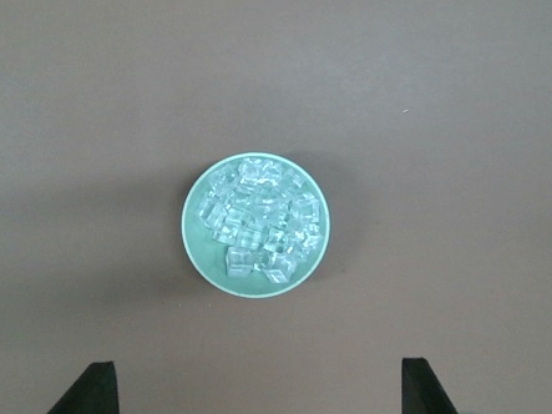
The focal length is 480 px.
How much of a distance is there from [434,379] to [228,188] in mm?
335

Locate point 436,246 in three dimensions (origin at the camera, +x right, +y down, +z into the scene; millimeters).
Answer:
(167, 41, 497)

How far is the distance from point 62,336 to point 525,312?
49.0 centimetres

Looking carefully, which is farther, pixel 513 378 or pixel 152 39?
pixel 513 378

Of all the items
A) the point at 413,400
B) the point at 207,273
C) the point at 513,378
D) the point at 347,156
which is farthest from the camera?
the point at 513,378

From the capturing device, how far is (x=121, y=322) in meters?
0.51

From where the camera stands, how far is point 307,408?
526 millimetres

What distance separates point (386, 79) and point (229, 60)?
0.15 m

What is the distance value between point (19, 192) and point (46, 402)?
0.739 ft

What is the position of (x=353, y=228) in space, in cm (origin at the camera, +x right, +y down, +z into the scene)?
(7.9, 2.2, 49.3)

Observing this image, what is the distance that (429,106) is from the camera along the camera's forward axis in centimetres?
47.3

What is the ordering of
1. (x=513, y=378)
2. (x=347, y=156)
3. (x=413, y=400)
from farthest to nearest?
(x=513, y=378)
(x=347, y=156)
(x=413, y=400)

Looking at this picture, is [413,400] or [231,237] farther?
[231,237]

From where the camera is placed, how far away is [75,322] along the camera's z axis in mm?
509

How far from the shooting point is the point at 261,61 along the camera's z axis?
18.35 inches

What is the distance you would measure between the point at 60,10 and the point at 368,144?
323 mm

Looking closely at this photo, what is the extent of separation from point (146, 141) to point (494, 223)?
36.4cm

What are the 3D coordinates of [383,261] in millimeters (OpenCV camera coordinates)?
(112, 56, 499)

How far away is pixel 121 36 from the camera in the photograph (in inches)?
18.19

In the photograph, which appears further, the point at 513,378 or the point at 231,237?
the point at 513,378

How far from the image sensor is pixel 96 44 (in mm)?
463

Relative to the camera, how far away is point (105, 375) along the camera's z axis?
14.2cm

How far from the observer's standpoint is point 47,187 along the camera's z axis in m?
0.49
